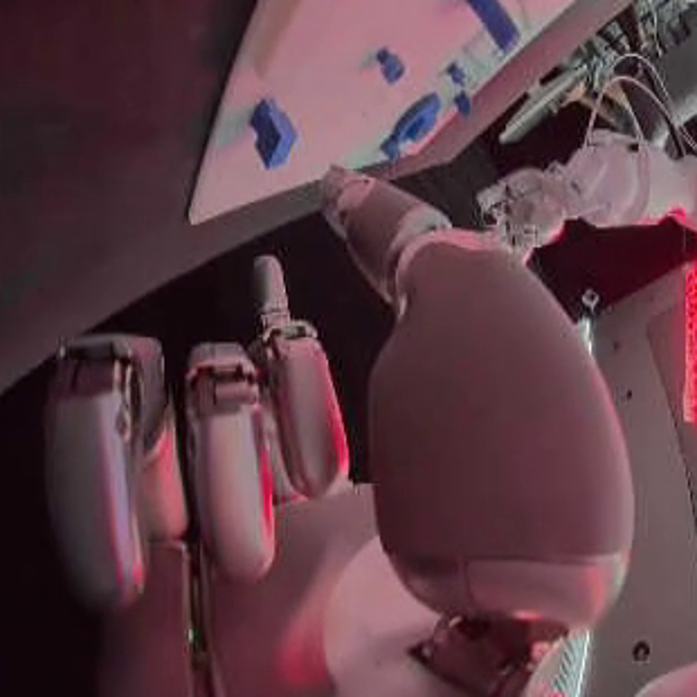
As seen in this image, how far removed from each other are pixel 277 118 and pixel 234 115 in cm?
2.4

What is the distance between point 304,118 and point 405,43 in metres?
0.076

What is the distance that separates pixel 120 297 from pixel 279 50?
0.205 m

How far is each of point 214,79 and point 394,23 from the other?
9.7 centimetres

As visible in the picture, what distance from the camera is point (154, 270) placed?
21.8 cm

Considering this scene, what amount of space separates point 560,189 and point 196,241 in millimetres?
448

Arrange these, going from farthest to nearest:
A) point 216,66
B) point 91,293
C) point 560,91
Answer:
1. point 560,91
2. point 91,293
3. point 216,66

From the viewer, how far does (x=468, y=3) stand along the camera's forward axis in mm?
126

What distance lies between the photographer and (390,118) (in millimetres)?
259

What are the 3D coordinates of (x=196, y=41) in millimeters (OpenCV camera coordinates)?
(-63, -98, 89)

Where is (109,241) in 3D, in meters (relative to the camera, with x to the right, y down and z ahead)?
(-0.148, -0.049, 0.148)

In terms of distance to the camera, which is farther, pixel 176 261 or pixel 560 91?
pixel 560 91

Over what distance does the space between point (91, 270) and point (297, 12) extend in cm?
17.7

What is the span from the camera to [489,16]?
122 mm

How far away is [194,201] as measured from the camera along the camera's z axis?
17.6 centimetres

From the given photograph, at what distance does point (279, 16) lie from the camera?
8.9cm

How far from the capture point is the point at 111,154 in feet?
0.338

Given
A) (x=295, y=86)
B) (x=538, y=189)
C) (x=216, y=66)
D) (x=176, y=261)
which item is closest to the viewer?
(x=216, y=66)

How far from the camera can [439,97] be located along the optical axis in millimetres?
286

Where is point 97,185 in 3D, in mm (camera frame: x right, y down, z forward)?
(-124, -61, 110)

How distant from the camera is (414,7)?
4.61 inches

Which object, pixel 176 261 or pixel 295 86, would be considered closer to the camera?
pixel 295 86

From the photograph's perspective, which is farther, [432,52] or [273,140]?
[432,52]
